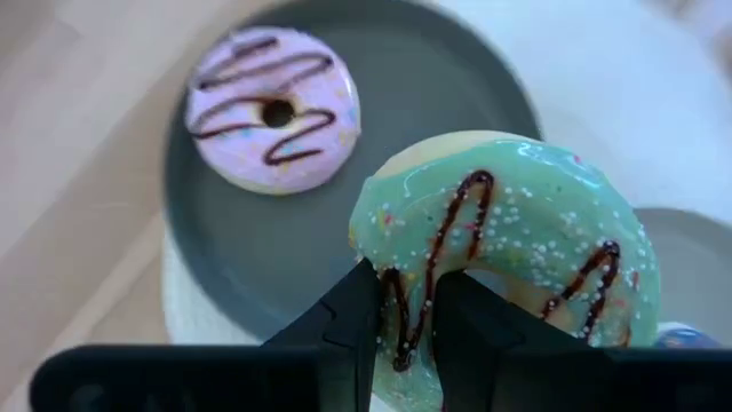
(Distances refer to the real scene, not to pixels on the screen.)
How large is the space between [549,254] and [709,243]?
0.191 metres

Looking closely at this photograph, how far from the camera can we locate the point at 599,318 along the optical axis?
7.8 cm

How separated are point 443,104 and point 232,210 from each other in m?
0.128

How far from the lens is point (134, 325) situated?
183 mm

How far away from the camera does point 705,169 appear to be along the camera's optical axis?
0.217 m

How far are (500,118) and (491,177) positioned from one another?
0.471ft

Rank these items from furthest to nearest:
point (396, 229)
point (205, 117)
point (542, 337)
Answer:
point (205, 117)
point (396, 229)
point (542, 337)

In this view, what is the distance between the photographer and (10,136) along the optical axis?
0.192 meters

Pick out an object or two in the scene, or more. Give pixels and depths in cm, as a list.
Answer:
- dark grey dish (451, 85): 21.0 cm
- pink donut (272, 111): 17.9 cm
- green donut (510, 247): 8.0 cm

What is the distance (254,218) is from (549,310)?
149mm

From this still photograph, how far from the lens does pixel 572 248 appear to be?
0.077 m

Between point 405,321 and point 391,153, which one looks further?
point 391,153

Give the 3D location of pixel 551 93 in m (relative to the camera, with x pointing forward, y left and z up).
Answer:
(0.218, -0.108, 0.069)

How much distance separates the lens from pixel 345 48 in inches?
8.16

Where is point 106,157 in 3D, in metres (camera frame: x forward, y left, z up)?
(0.195, 0.139, 0.028)

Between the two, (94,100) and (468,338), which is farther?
(94,100)

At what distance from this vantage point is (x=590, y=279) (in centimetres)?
7.7

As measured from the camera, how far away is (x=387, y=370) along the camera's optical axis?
89 millimetres
